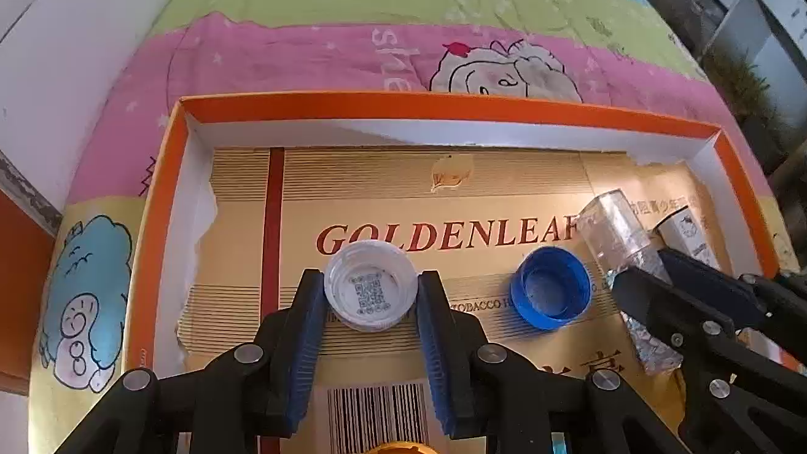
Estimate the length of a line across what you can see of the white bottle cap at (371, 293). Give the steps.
Physical size ≈ 3.1 cm
Endpoints: (371, 239), (371, 332)
Size in the image = 332 - 239 = 93 px
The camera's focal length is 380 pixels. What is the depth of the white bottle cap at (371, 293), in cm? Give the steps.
Distance from the camera = focal length · physical size / size in the image = 380 · 3.1 / 93 = 12.7 cm
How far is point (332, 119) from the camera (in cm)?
14.7
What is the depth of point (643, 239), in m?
0.125
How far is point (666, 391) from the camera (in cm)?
10.8
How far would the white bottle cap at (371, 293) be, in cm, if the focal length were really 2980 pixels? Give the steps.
Distance from the camera = focal length · physical size / size in the image = 2980 · 3.1 / 93 = 99.3 cm
